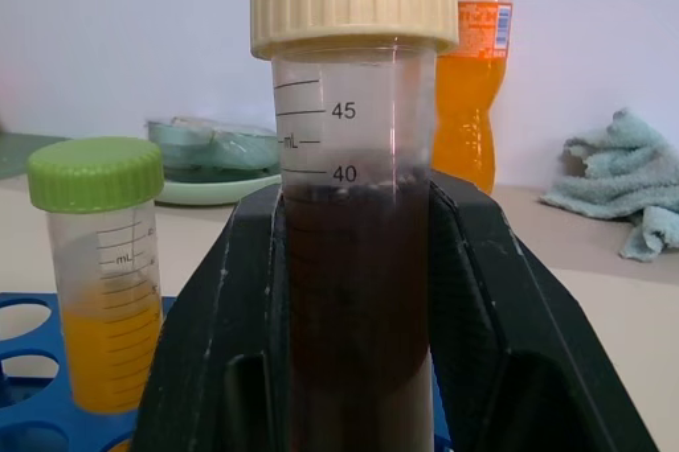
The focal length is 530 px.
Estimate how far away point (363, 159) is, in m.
0.078
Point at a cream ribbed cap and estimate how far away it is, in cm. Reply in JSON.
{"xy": [355, 5], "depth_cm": 7.3}
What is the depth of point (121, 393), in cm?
14.5
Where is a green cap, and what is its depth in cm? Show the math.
Pixel: (95, 175)
Opposite edges: (28, 179), (161, 172)
Apparent size = √((161 - 28)² + (179 - 172)²) = 133 px
Actual size ≈ 3.3 cm
Depth = focal length × actual size / apparent size = 530 × 3.3 / 133 = 13.2 cm
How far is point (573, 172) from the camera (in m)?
0.494
